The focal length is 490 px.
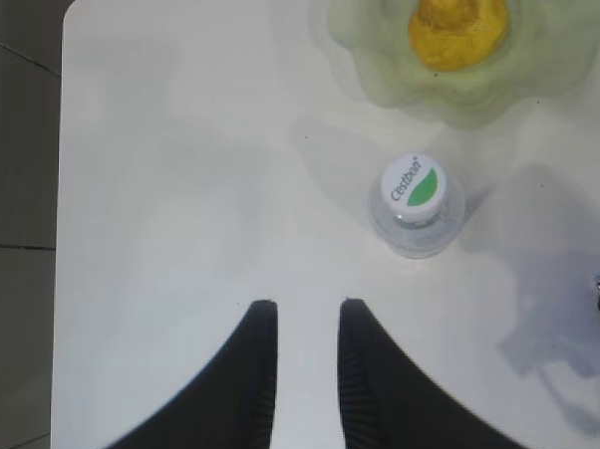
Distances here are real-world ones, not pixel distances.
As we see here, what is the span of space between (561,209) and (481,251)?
0.221 ft

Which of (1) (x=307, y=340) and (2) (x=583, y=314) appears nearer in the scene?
(2) (x=583, y=314)

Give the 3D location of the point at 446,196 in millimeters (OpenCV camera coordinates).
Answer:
(72, -14, 243)

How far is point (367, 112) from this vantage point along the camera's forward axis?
43.3 centimetres

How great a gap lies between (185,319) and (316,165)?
184mm

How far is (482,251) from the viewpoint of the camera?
15.55 inches

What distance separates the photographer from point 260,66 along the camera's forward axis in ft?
1.524

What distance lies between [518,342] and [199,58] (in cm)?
38.3

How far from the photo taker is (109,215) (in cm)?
48.8

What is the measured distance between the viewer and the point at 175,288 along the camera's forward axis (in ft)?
1.509

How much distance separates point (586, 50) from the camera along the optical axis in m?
0.383

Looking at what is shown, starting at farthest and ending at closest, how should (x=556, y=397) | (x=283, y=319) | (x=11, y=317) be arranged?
1. (x=11, y=317)
2. (x=283, y=319)
3. (x=556, y=397)

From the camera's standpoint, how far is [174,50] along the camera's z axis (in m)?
0.491

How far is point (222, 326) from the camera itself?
444mm

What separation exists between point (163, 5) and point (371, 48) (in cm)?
23.7

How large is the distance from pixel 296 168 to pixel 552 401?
27.2 cm

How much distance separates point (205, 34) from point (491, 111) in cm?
28.2

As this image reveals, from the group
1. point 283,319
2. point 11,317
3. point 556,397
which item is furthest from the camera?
point 11,317

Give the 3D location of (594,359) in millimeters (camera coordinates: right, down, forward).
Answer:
(216, 99, 367)

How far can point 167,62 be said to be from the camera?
0.492m

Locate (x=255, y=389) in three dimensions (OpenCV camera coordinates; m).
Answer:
(-0.007, 0.027, 0.081)

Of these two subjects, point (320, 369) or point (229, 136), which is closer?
point (320, 369)

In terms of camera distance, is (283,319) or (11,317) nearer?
(283,319)
